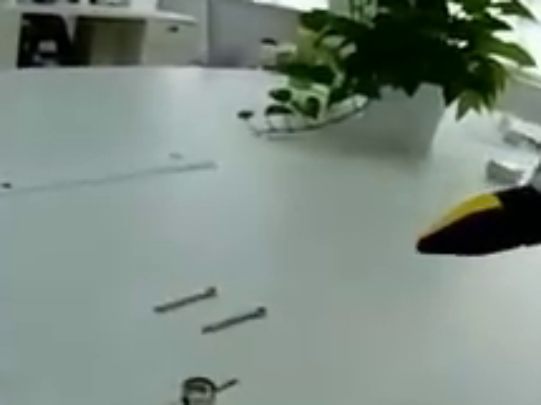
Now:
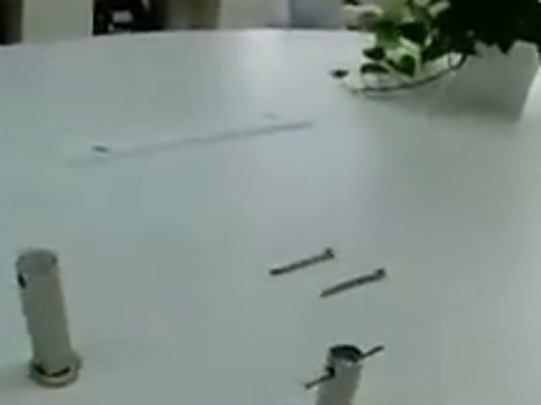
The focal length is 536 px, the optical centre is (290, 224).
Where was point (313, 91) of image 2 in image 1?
[219, 132]
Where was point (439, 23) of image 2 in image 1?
[346, 66]
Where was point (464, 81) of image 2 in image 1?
[368, 123]
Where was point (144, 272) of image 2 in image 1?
[36, 307]
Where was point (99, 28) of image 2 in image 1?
[24, 59]
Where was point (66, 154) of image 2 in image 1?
out of view
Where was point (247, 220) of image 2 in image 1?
[138, 258]
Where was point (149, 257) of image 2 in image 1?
[42, 292]
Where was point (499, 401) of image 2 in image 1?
out of view
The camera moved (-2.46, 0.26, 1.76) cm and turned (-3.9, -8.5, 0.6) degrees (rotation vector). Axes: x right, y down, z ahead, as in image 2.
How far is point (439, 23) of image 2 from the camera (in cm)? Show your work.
In image 1: (346, 66)
Lens distortion: too large to triangulate
Estimated depth ~ 80.8 cm
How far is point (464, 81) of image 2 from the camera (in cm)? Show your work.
In image 1: (368, 123)
Lens distortion: too large to triangulate
Estimated depth ~ 85.7 cm
